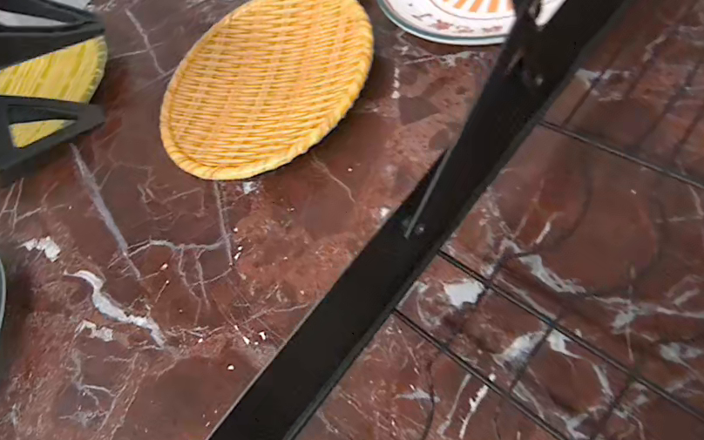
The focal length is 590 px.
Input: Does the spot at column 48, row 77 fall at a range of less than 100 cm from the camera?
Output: yes
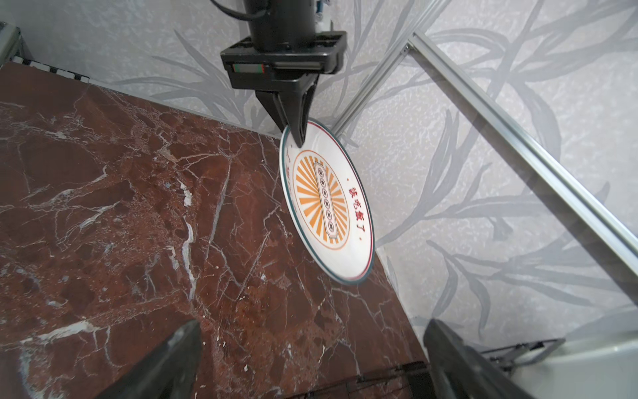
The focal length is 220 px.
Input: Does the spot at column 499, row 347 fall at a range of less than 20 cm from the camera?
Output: no
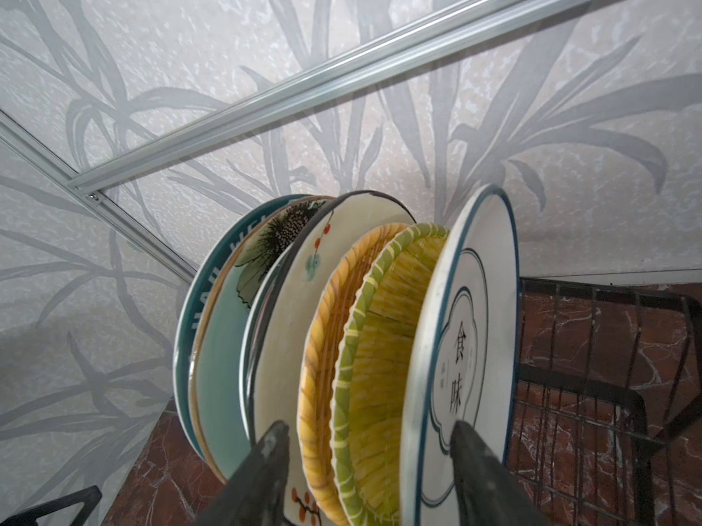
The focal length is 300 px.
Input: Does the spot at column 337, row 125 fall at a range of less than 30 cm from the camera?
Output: no
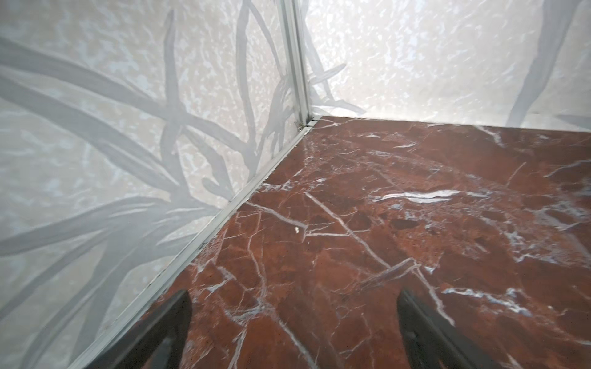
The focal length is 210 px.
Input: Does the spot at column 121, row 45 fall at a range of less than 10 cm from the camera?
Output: no
